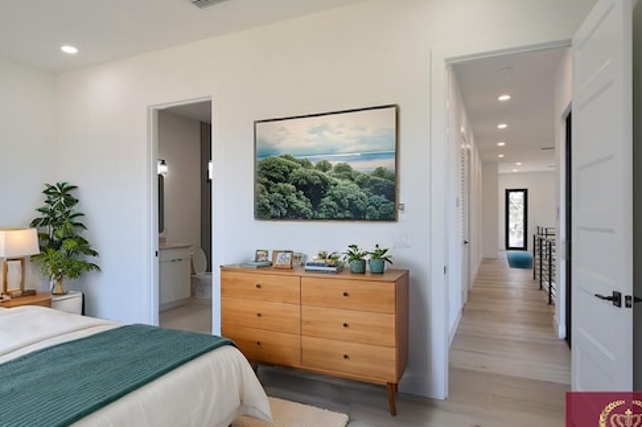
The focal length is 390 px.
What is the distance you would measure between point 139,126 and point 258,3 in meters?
1.83

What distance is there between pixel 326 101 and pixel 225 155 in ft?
3.48

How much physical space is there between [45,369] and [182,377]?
0.62 meters

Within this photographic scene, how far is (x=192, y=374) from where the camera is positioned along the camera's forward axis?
5.92ft

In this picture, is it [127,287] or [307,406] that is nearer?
[307,406]

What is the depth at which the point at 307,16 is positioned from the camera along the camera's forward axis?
321cm

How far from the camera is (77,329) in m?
2.29

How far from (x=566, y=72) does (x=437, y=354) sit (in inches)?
120

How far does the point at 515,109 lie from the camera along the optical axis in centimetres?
587

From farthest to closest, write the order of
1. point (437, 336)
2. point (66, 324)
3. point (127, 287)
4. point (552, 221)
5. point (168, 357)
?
point (552, 221) > point (127, 287) > point (437, 336) > point (66, 324) > point (168, 357)

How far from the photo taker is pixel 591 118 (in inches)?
87.9

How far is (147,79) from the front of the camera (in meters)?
3.86

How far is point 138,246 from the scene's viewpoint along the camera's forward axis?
12.7ft

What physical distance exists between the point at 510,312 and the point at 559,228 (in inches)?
56.4

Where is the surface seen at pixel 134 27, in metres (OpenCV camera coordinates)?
(-1.65, -1.64, 3.30)

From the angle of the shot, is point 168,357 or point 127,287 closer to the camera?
point 168,357

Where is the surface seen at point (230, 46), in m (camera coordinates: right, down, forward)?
(-0.84, -1.52, 3.50)

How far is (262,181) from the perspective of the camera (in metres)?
3.34

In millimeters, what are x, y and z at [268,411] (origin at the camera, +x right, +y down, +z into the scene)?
(-305, 1136, 2179)

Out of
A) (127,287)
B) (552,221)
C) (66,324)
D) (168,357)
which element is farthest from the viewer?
(552,221)

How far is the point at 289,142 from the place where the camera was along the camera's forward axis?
10.7ft

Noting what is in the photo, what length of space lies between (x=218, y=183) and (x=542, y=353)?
347cm

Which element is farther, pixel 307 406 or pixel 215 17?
pixel 215 17
